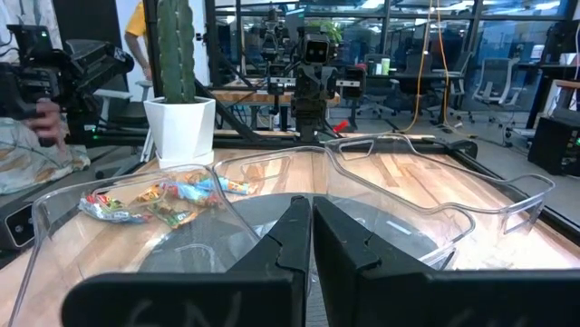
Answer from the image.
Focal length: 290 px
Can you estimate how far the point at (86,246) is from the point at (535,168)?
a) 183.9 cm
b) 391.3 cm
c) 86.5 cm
b
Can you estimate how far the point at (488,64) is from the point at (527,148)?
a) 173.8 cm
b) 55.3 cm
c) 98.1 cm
a
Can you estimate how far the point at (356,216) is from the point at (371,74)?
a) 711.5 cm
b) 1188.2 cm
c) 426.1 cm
c
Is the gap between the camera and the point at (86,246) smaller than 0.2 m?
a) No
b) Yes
a
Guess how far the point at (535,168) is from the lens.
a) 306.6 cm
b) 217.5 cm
a
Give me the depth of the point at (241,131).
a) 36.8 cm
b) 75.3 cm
b
